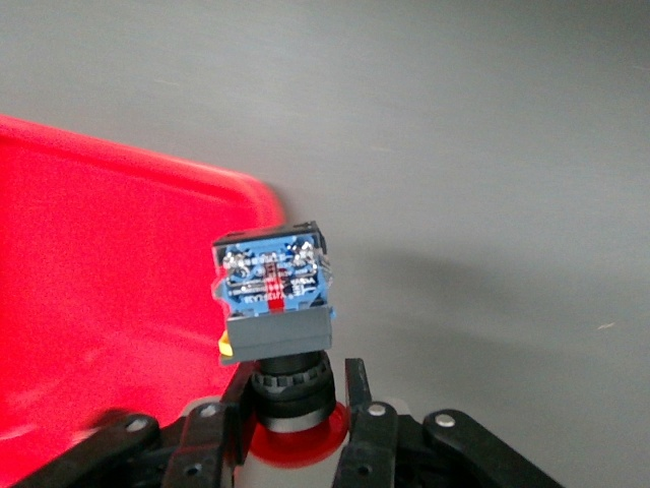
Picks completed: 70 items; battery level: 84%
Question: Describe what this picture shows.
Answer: A black two-fingered gripper holds a push-button switch with a red cap and a blue-and-grey contact block, next to a red plastic bin on a grey surface.

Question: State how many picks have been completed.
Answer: 70 items

Question: What is the distance between the camera and the point at x=314, y=31 in centimeters? Number only.
Answer: 27.1

Question: Compute the depth of the point at x=42, y=163 in camera coordinates. Use centimeters. Number only.
Answer: 31.5

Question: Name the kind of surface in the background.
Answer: A plain, smooth grey surface.

Question: Which lies at the greater depth: the red-capped button at x=274, y=280 or the point at x=307, y=19?
Answer: point at x=307, y=19

Question: What is the distance between the camera and the point at x=382, y=176 in centimeters? Number only.
Answer: 28.6

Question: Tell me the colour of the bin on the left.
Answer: The bin is red.

